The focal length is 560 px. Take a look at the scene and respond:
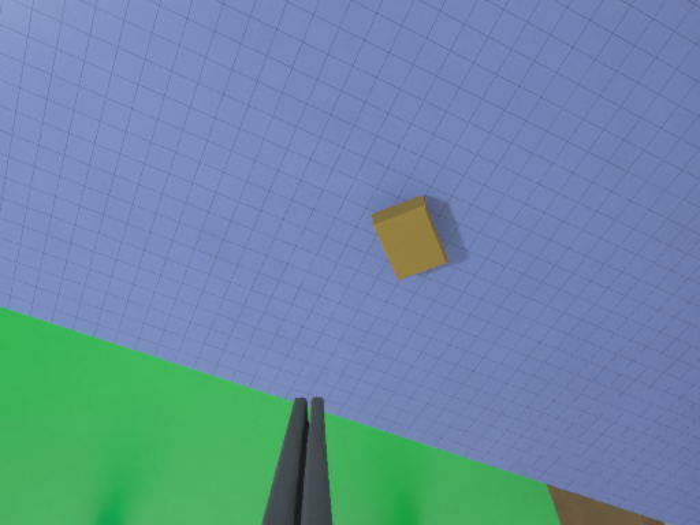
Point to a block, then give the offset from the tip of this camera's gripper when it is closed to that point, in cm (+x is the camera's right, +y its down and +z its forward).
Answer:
(409,237), offset (4.4, -4.8, 21.1)

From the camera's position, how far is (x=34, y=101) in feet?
1.009

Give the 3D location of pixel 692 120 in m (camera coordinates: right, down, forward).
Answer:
(0.194, -0.080, 0.316)

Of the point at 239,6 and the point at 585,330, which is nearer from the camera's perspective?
the point at 239,6

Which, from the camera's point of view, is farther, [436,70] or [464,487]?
[464,487]

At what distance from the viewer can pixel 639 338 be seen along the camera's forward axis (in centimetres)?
39.8

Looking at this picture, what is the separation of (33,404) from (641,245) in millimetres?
1629

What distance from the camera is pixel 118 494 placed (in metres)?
1.739

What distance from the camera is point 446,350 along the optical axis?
403mm

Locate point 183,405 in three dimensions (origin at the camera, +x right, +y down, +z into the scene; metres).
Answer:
(-0.458, 0.394, 1.541)

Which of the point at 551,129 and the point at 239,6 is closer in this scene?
the point at 239,6

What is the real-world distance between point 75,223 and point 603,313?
1.157 ft

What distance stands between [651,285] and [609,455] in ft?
0.560

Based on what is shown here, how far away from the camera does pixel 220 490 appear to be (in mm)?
1732

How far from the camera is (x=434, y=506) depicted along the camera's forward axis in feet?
5.849

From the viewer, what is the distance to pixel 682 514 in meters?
0.505

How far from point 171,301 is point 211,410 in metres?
1.264

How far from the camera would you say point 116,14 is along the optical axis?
285mm
